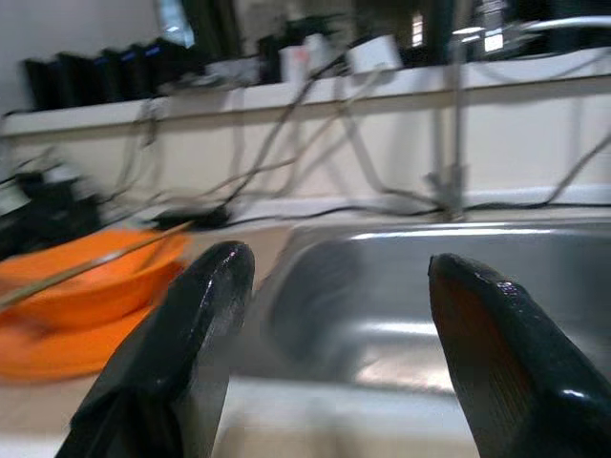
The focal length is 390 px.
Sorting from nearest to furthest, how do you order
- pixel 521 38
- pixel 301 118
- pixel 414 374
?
pixel 521 38 → pixel 414 374 → pixel 301 118

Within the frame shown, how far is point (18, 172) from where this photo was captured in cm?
73.2

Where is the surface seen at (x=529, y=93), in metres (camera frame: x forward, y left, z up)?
(0.569, -0.325, 0.207)

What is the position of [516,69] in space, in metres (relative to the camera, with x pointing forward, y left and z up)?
(0.539, -0.290, 0.229)

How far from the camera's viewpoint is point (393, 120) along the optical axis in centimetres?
62.0

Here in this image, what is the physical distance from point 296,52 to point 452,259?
0.641 metres

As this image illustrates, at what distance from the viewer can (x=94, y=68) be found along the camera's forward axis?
0.780 m

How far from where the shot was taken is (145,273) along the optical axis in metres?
0.344

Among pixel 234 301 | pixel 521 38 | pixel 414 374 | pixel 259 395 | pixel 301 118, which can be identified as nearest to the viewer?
pixel 234 301

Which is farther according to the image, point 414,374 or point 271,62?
point 271,62

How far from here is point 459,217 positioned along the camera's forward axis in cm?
58.6

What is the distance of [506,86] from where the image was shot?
56.7 centimetres

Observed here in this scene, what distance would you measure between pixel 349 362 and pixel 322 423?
0.361 m

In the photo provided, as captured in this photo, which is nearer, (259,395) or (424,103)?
(259,395)

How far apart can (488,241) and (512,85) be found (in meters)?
0.234

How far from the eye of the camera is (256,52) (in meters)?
0.699

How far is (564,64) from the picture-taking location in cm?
53.0

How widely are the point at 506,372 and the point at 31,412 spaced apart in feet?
1.020

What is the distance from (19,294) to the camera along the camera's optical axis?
0.296 metres

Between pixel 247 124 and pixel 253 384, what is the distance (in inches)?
19.43

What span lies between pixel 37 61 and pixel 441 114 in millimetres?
828

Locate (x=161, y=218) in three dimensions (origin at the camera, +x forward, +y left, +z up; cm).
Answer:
(68.3, 26.5, 2.4)

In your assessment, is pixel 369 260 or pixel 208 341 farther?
pixel 369 260
